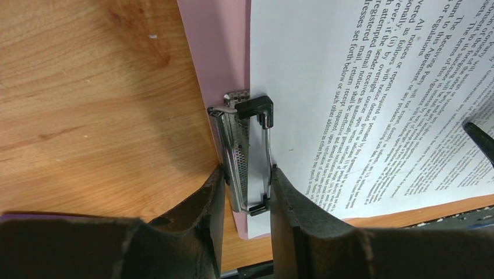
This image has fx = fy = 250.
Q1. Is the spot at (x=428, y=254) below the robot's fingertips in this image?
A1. yes

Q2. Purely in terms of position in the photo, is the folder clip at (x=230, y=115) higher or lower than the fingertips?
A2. higher

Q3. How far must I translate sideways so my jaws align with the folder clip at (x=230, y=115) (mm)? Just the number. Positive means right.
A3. -8

